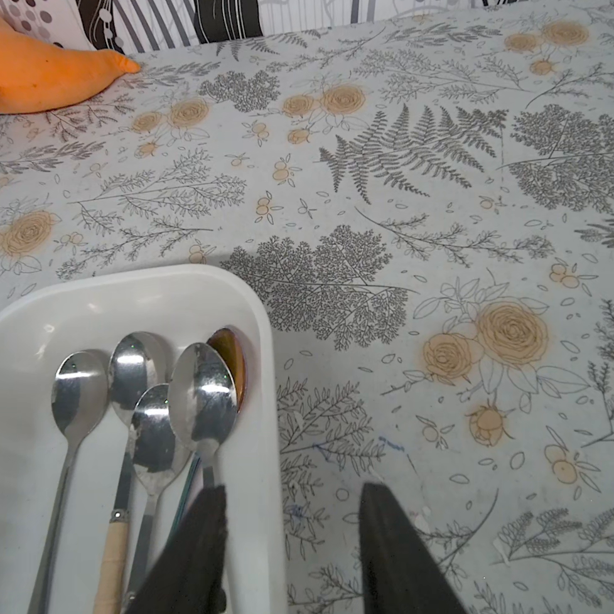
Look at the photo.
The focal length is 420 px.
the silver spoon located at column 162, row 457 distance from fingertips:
14.6 centimeters
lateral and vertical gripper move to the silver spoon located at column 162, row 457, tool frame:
left 6.9 centimeters and down 9.1 centimeters
